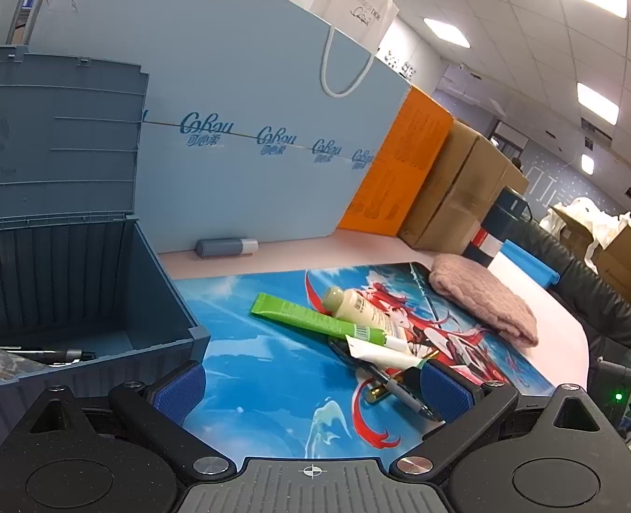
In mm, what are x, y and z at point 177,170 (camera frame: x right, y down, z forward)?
(-122, -78, 286)

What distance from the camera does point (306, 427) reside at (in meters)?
0.236

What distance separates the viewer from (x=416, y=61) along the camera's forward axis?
16.798 ft

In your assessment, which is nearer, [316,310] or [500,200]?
[316,310]

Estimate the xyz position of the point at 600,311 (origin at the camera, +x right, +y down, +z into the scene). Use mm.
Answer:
(1363, 232, 1227)

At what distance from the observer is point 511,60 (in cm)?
349.3

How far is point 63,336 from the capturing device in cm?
19.4

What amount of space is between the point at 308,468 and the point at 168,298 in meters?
0.138

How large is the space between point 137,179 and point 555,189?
21.231 feet

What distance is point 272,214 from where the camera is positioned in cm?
42.3

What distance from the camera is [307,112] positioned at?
13.95 inches

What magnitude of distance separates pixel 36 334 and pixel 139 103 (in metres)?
0.172

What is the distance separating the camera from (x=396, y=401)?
0.298 metres

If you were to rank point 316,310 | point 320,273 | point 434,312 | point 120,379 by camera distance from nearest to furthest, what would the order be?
point 120,379 < point 316,310 < point 320,273 < point 434,312

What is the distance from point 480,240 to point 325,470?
69.8 cm

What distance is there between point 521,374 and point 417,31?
5849mm

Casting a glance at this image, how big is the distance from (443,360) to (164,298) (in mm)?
341

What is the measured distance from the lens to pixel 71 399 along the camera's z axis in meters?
0.074

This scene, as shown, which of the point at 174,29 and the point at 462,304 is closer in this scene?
the point at 174,29

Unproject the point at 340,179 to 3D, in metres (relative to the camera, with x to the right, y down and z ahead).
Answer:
(0.034, -0.107, 0.475)

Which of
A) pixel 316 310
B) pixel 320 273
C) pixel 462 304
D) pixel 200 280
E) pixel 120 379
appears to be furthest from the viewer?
pixel 462 304

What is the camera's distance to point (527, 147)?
5191mm

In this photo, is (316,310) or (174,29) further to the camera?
(316,310)
